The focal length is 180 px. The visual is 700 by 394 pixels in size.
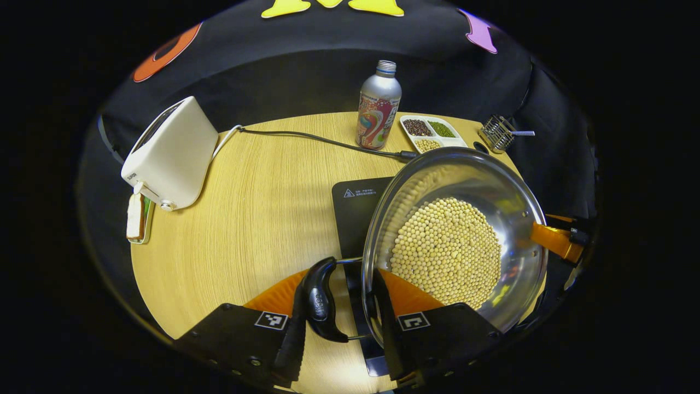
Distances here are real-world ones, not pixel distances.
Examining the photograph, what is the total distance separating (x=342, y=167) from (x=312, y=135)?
10.4 centimetres

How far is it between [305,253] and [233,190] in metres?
0.18

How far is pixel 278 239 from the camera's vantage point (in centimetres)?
23.3

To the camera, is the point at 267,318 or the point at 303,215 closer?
the point at 267,318

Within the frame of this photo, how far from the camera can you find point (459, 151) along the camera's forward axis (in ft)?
0.47

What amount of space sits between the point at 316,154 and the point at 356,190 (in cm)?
14.2

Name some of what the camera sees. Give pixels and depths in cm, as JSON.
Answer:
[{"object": "pot", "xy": [456, 241], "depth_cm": 17.1}]

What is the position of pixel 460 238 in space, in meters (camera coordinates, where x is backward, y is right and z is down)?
(-0.173, 0.131, 0.053)

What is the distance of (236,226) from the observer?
23.3 centimetres

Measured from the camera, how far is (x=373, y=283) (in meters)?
0.11

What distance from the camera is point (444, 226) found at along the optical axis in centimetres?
18.0

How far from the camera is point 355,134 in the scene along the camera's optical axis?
0.35 metres

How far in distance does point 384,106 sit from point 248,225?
0.29m

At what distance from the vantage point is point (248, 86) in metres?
0.29

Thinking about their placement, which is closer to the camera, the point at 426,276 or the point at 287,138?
the point at 426,276

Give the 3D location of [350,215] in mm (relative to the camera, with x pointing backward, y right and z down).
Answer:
(-203, 2, 21)

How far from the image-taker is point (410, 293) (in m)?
0.09

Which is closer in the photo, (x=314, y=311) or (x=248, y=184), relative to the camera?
(x=314, y=311)
